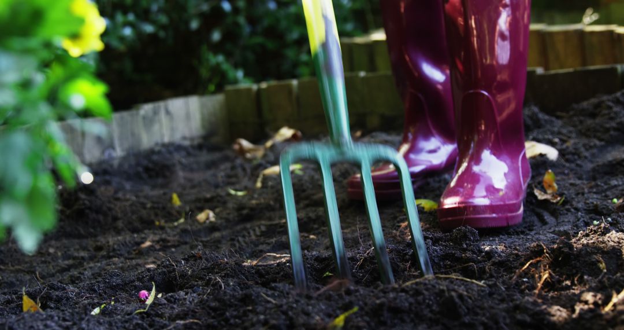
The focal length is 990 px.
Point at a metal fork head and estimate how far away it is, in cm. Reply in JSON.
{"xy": [332, 208], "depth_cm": 140.5}
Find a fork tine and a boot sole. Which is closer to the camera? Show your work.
Fork tine: at (292, 222), depth: about 139.0 cm
Boot sole: at (482, 218), depth: about 168.0 cm
Depths: 139.0 < 168.0
Answer: fork tine
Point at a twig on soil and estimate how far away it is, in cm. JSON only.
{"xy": [445, 277], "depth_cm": 140.0}
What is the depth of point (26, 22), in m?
1.01
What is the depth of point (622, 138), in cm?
215.3
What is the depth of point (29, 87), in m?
1.05
